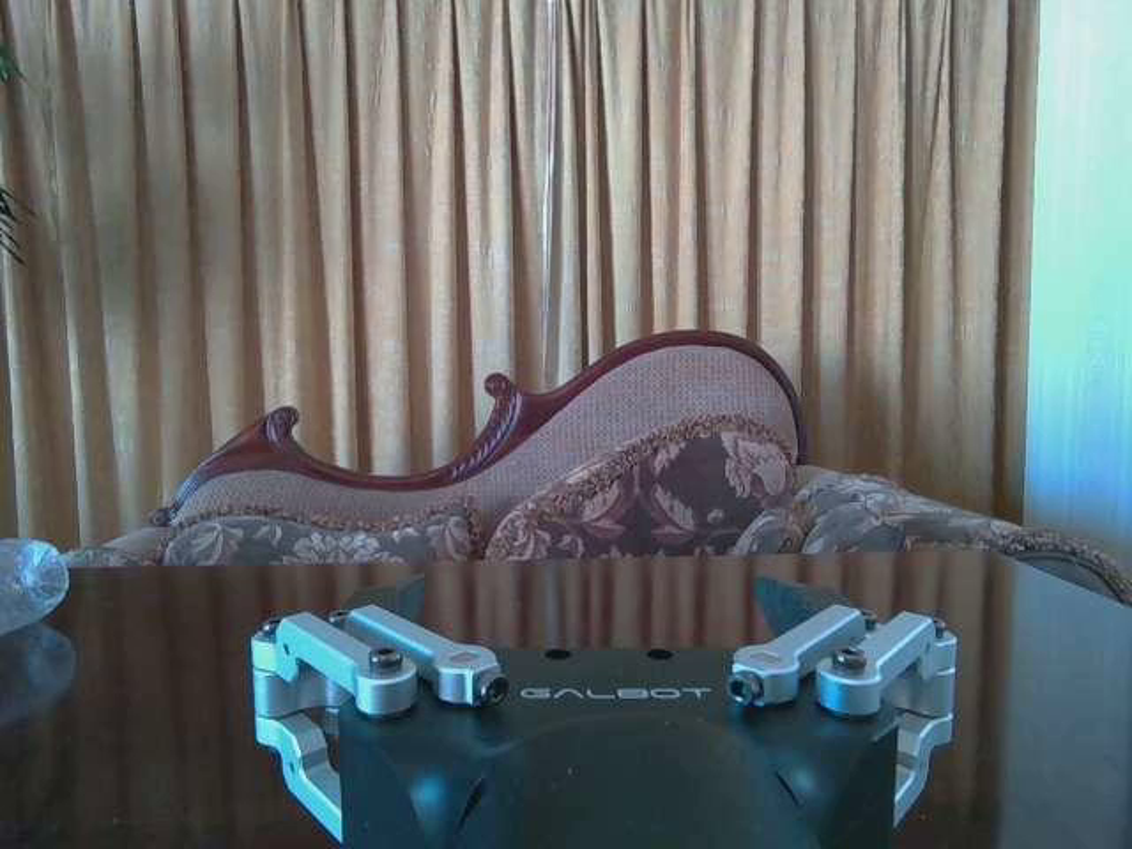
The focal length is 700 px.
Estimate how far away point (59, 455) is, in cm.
229.5
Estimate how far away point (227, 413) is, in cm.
232.9
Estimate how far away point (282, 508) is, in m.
1.633
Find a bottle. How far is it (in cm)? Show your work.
Position in the image: (32, 570)
Opposite edges: (34, 540), (34, 621)
Span in the image = 621 − 540 = 81 px
True span ≈ 5.7 cm
Depth = focal length × true span ÷ span in the image = 700 × 5.7 ÷ 81 = 49.3 cm
